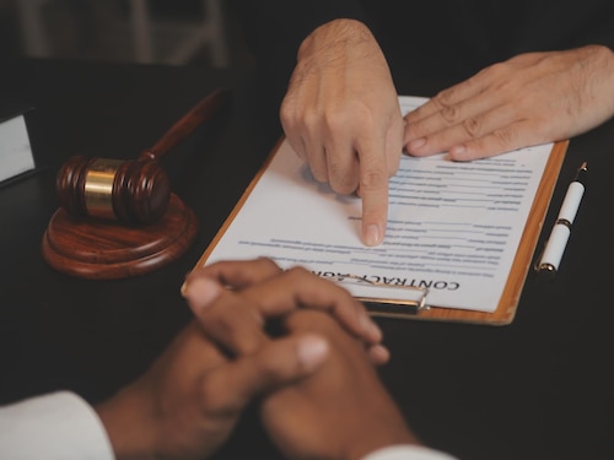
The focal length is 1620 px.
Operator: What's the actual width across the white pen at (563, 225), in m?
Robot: 0.011 meters
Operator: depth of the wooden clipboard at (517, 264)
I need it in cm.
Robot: 108.0 centimeters
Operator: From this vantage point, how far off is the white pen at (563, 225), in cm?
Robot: 111.4 centimeters
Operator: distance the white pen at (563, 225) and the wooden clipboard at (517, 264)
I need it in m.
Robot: 0.055 meters
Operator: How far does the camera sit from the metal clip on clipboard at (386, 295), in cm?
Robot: 105.0 centimeters
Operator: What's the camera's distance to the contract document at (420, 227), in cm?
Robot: 113.4 centimeters
